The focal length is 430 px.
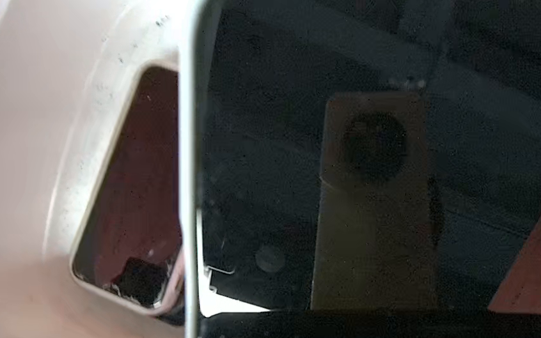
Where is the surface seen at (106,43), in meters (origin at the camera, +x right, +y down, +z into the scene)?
(-0.115, -0.083, 0.377)

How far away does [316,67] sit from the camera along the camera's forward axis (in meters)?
0.073

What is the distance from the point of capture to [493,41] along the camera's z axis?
68 mm

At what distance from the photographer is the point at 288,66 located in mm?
75

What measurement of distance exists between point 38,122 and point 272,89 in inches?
12.08

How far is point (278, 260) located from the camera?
0.080 meters

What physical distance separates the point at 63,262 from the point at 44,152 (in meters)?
0.074

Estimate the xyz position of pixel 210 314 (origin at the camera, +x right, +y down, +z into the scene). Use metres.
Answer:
(-0.011, 0.026, 0.083)

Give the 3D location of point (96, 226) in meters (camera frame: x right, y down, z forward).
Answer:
(-0.114, 0.040, 0.327)

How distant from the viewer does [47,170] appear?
349 mm

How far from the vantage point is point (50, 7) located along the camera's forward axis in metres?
0.339

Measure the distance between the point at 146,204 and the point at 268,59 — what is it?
0.259 m

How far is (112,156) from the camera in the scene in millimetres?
335

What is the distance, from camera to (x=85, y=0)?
0.355 m

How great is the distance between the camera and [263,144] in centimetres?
7.8
